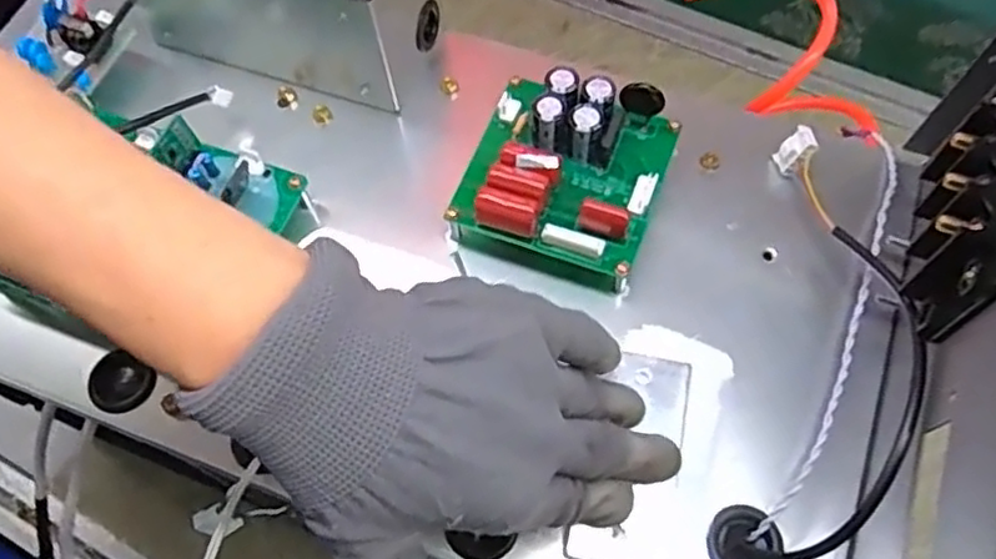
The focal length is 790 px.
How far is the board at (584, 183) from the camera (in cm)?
36.0
